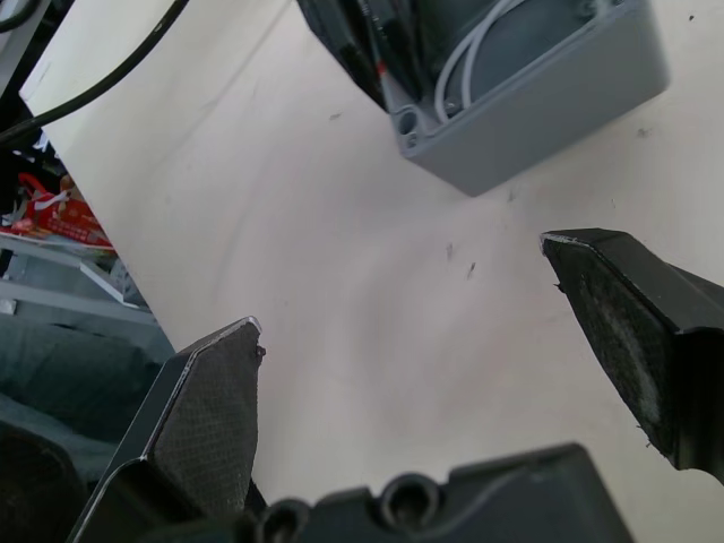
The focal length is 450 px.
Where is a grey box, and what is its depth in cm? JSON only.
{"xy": [559, 72], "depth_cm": 11.4}
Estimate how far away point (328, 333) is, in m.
0.19
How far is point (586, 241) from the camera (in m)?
0.08
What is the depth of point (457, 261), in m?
0.17
